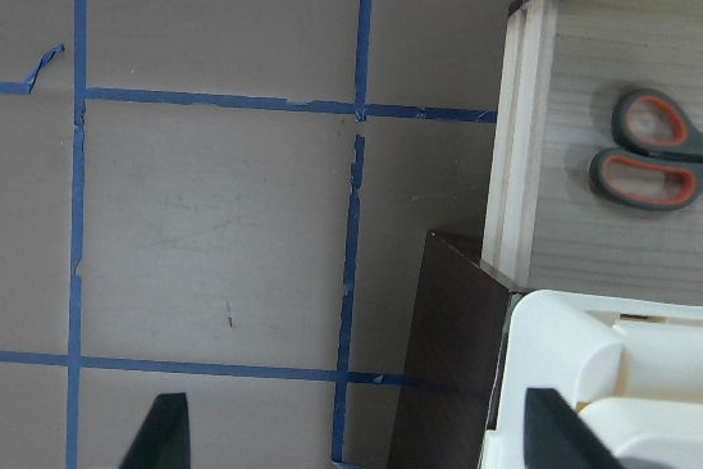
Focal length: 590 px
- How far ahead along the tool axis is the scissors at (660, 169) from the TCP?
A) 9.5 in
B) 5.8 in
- A
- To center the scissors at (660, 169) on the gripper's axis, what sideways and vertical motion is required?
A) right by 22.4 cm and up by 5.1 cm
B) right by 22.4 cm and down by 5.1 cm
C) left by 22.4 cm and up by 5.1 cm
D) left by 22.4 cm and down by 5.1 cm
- A
